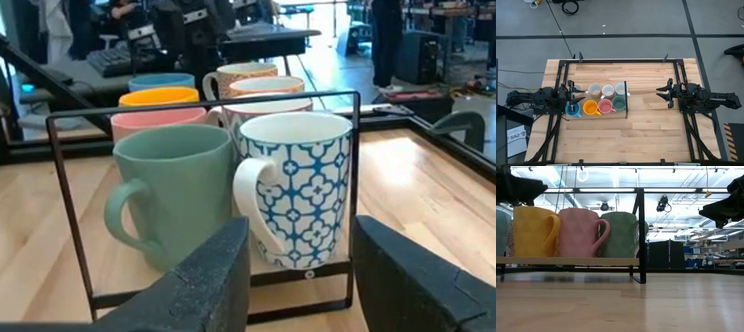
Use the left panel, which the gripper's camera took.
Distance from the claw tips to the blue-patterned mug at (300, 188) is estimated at 19.5cm.
